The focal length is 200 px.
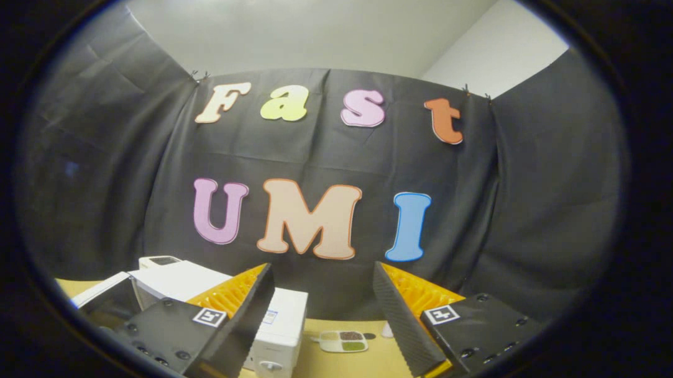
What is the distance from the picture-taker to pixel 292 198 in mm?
759

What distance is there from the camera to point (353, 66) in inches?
74.83

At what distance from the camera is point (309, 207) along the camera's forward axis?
75.7 centimetres

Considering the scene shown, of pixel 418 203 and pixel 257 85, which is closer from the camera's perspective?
pixel 418 203

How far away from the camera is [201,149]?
0.784m

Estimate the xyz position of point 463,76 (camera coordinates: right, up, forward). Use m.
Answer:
(1.062, 1.011, 1.112)

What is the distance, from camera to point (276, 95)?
0.888 meters

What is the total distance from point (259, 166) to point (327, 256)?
0.494 metres

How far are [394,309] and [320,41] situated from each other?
2305 millimetres

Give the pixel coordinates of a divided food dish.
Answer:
[343, 341]

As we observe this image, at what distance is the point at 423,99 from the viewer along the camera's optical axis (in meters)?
0.859

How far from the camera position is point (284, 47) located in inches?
61.57

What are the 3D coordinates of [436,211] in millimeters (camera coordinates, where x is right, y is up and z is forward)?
(420, -112, 755)

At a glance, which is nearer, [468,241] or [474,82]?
[468,241]

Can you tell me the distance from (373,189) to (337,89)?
0.610m

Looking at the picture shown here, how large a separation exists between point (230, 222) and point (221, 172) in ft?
0.827

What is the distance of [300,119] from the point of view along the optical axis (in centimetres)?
84.5

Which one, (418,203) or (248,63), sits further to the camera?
(248,63)
